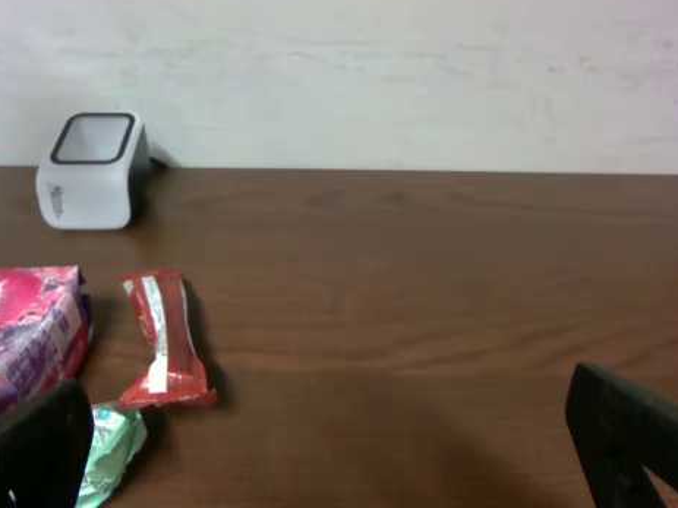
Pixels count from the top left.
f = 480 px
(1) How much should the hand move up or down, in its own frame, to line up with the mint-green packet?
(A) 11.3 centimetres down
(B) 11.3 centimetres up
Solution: A
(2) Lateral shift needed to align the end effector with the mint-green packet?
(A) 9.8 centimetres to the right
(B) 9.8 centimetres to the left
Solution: B
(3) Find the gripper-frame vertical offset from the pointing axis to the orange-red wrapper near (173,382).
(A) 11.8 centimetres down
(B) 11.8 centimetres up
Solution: A
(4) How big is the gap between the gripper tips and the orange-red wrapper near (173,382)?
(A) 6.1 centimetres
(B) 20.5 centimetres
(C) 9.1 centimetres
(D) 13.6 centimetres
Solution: B
